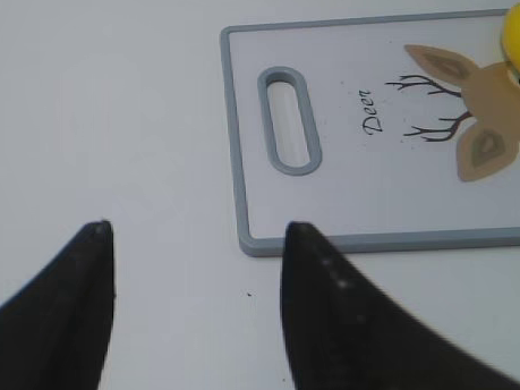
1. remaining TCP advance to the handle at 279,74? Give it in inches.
Along the tool axis, the handle at 279,74 sits beyond the tool tip by 14.1 inches.
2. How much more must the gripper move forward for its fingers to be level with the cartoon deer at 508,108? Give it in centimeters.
The approach depth from the fingertips to the cartoon deer at 508,108 is about 31.2 centimeters.
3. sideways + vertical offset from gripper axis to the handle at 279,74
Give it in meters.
In the tool frame, pointing the fingers straight at the handle at 279,74 calls for a shift of 0.074 meters right and 0.061 meters down.
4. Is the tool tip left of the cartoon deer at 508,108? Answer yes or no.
Yes
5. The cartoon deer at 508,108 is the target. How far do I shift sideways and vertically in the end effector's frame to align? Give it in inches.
The in-plane displacement from the gripper axis to the cartoon deer at 508,108 amounts to 9.7 inches right and 3.0 inches down.
